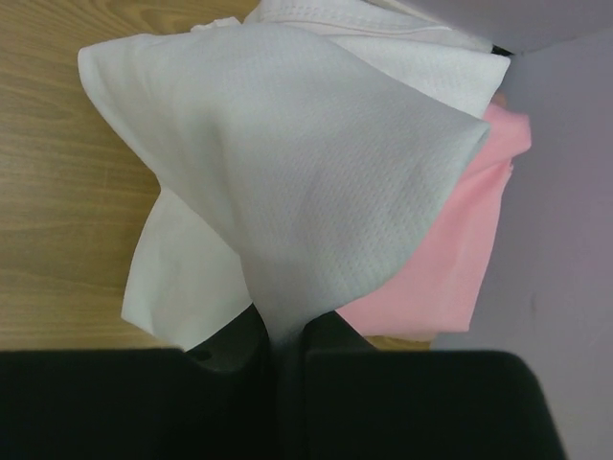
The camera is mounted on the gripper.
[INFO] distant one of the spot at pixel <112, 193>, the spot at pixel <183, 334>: spot at pixel <112, 193>
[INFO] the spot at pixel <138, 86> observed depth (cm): 15.0
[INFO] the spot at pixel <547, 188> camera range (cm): 35.6
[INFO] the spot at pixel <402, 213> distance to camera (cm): 7.6
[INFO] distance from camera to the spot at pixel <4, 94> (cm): 23.5
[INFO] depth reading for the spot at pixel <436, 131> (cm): 8.5
